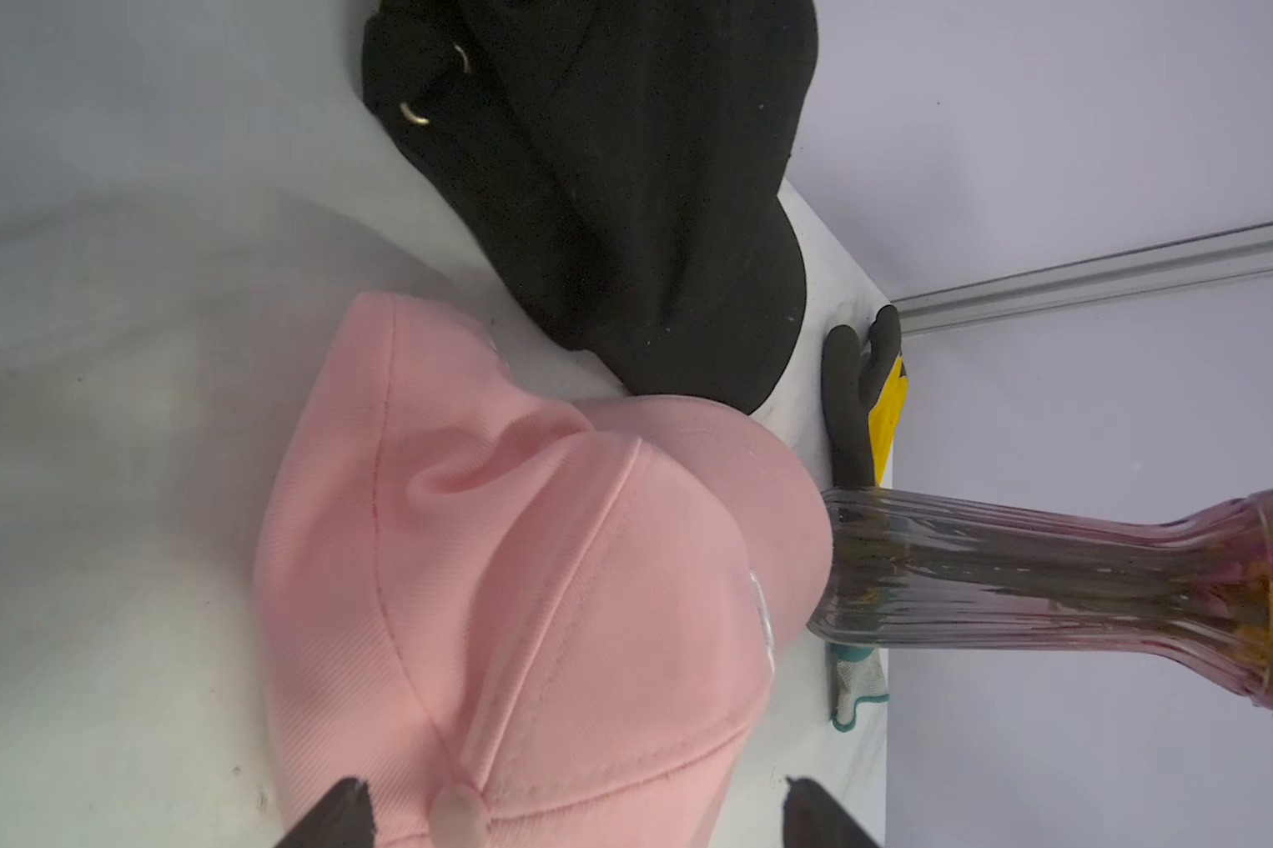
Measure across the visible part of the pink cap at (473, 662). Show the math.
True span ≈ 11.6 cm
Edge pixels: (256, 572), (731, 769)
Span in pixels = √((731 − 256)² + (769 − 572)²) = 514 px
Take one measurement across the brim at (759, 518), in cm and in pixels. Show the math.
True span ≈ 12.2 cm
Edge pixels: (656, 396), (822, 591)
Span in pixels = √((822 − 656)² + (591 − 396)²) = 256 px
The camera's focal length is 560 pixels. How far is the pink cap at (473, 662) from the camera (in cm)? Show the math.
Depth = focal length × true span / span in pixels = 560 × 11.6 / 514 = 12.6 cm
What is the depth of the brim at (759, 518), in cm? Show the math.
Depth = focal length × true span / span in pixels = 560 × 12.2 / 256 = 26.7 cm
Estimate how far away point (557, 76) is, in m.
0.125
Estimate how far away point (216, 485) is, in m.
0.130
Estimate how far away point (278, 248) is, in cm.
14.0
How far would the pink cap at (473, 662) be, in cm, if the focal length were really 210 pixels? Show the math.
Depth = focal length × true span / span in pixels = 210 × 11.6 / 514 = 4.7 cm
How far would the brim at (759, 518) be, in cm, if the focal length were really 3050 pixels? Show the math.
Depth = focal length × true span / span in pixels = 3050 × 12.2 / 256 = 145.4 cm
